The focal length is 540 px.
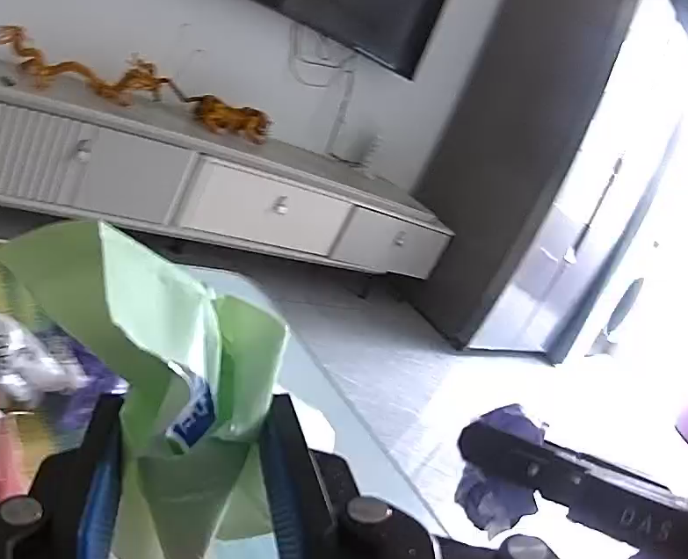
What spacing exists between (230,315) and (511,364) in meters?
2.463

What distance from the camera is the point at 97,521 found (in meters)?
0.074

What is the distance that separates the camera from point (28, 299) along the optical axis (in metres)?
0.364

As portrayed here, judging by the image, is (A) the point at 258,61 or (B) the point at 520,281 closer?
(A) the point at 258,61

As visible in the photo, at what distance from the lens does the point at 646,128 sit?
2155mm

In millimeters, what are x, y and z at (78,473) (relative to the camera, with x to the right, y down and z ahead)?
(-43, 34, 79)

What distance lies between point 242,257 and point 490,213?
40.11 inches

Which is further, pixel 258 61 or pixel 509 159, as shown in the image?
pixel 509 159

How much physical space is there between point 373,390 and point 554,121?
1.255 m

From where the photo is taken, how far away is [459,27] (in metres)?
2.073

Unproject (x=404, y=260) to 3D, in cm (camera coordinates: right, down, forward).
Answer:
(24.3, -7.3, 214.4)

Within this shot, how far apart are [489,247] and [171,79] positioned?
1.356 metres

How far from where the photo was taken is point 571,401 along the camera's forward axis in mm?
2454

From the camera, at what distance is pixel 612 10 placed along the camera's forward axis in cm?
175.3

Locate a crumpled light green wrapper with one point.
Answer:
[169,344]

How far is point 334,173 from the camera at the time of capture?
1.851m

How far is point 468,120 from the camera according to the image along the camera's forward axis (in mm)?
2258

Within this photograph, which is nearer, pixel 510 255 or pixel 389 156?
pixel 510 255
